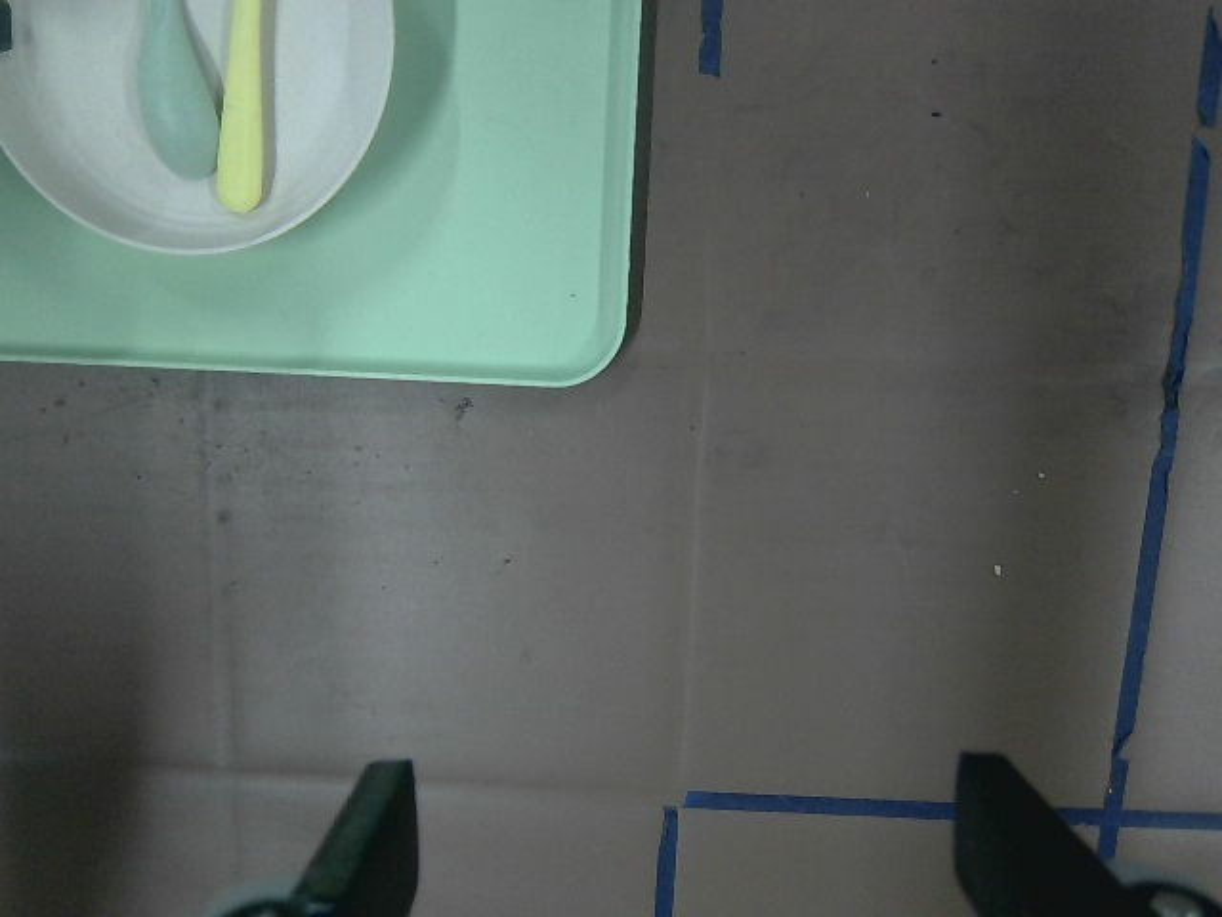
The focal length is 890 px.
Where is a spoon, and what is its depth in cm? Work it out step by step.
Location: (176, 96)
Endpoints: (140, 96), (208, 82)
Apparent span = sqrt((208 - 140)^2 + (96 - 82)^2) = 69 px
Physical span: about 3.3 cm
Depth = focal length * physical span / apparent span = 890 * 3.3 / 69 = 42.6 cm
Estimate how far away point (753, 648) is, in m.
0.46
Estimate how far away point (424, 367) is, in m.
0.44
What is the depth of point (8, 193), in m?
0.43
